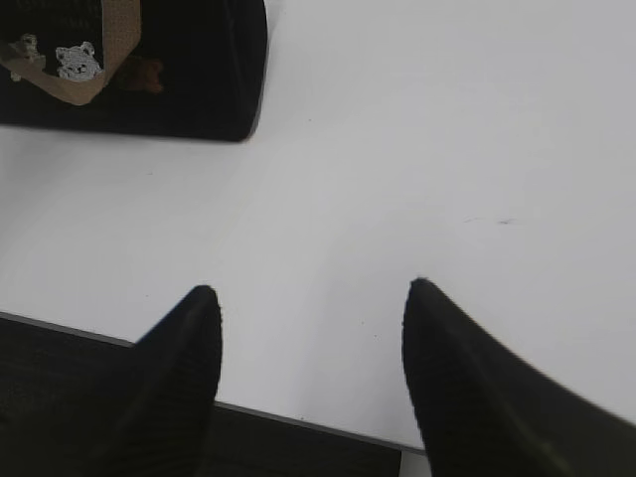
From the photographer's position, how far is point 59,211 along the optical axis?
373 millimetres

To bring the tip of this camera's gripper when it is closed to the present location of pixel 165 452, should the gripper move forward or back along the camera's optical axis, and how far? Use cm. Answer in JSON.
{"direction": "back", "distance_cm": 4.4}

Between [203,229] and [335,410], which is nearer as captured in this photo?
[335,410]

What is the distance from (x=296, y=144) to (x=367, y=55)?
120 mm

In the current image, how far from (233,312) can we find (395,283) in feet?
0.37

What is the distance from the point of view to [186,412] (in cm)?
9.0

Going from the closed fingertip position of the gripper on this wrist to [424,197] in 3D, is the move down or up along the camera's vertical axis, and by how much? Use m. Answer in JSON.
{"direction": "up", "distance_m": 0.043}

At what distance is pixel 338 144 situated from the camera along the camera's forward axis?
402mm

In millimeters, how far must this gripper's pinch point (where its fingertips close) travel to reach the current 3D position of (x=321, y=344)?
208

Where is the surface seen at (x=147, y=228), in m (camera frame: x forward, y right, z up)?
(0.365, -0.129, -0.006)

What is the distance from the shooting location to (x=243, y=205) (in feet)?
1.23

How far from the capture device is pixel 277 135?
407mm

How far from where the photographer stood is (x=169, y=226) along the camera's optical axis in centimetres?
36.6

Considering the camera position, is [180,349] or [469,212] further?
[469,212]

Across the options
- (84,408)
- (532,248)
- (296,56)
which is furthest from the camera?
(296,56)

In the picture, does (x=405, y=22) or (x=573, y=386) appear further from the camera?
(x=405, y=22)

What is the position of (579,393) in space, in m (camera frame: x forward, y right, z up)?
(0.305, 0.161, -0.107)

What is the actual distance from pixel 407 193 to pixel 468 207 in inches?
1.83

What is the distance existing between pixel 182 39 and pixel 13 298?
21.3cm

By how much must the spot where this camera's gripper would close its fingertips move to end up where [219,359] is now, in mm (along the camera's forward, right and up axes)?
(-7, -22, -7)

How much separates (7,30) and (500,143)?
0.38 metres

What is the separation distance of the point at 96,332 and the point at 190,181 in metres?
0.13

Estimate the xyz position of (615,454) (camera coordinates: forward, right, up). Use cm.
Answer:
(5.8, 3.5, -2.8)

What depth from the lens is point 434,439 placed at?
0.10 m

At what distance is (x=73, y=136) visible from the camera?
1.337 ft

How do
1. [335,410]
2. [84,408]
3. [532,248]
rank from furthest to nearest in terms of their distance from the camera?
[532,248] > [335,410] > [84,408]

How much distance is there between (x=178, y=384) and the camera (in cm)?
8.5
